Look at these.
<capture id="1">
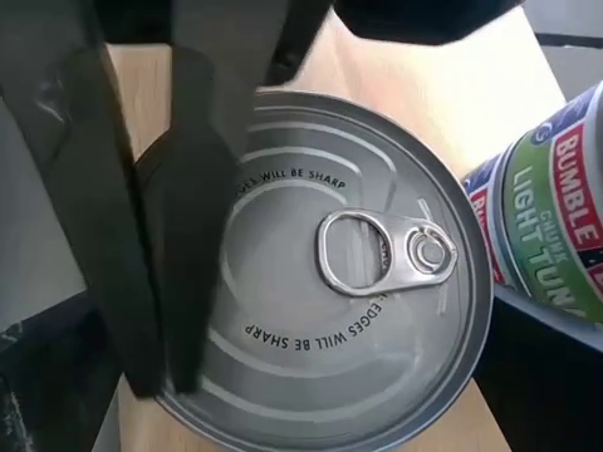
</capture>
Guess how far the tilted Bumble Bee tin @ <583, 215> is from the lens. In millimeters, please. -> approximately 97 mm
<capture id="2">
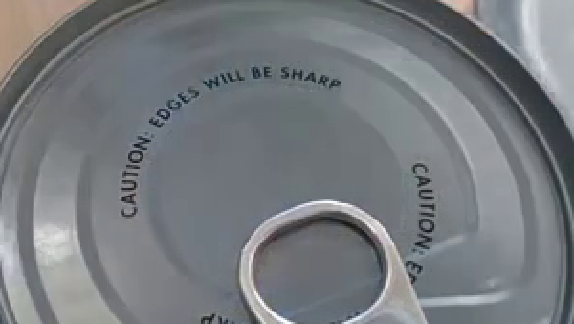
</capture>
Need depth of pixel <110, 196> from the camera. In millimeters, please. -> approximately 89 mm
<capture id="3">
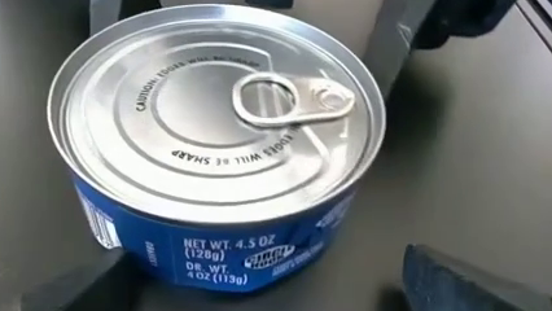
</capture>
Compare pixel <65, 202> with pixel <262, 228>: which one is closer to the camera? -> pixel <262, 228>
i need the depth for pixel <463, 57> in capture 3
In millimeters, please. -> approximately 204 mm
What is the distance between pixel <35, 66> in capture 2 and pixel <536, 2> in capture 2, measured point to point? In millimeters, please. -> approximately 89 mm
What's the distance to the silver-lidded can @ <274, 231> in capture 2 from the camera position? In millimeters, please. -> approximately 87 mm
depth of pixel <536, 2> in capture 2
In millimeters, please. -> approximately 121 mm
